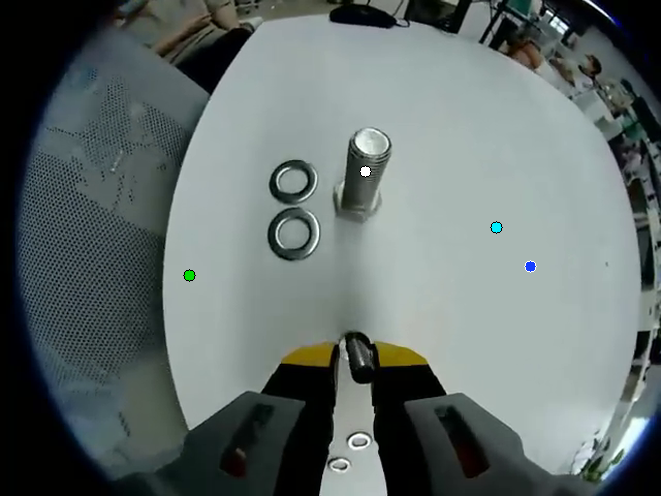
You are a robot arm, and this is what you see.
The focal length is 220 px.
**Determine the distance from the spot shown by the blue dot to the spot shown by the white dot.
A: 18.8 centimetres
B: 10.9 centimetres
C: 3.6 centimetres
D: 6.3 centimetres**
A

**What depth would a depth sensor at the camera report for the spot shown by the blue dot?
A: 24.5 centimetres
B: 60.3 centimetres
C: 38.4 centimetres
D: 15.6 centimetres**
D

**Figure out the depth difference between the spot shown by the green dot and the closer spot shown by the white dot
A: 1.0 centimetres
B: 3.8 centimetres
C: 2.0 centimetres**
B

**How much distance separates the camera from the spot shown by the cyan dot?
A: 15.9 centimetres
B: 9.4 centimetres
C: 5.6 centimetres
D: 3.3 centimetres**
A

